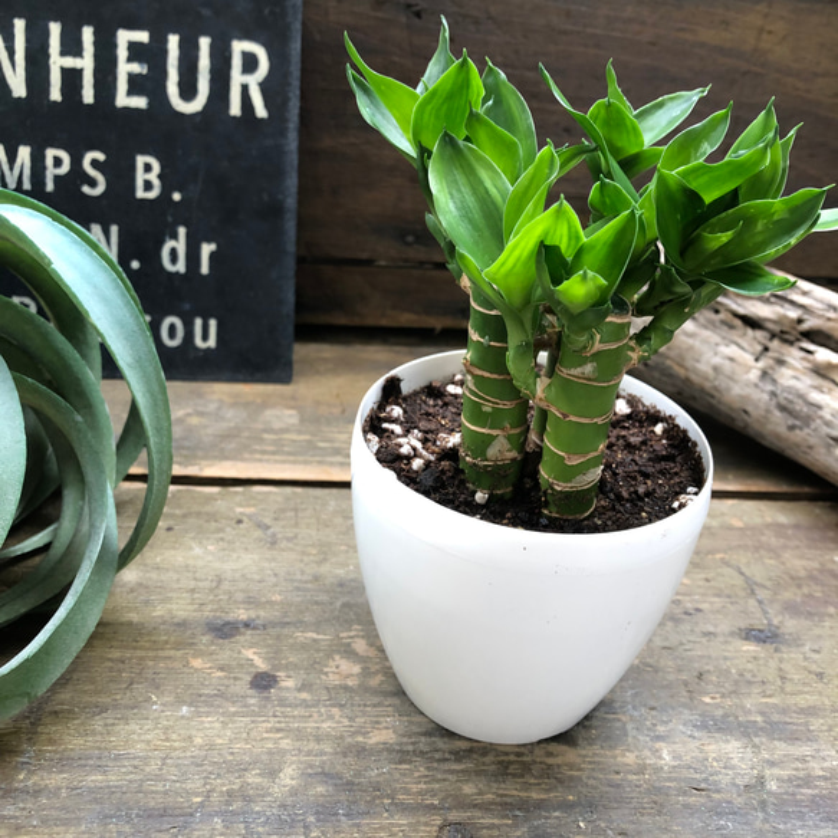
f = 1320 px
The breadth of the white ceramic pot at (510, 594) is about 14 centimetres.
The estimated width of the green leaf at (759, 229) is 2 centimetres.
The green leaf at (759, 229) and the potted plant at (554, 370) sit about 9 centimetres from each other.
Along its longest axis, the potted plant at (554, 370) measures 23 centimetres.
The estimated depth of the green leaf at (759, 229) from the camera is 41 centimetres.
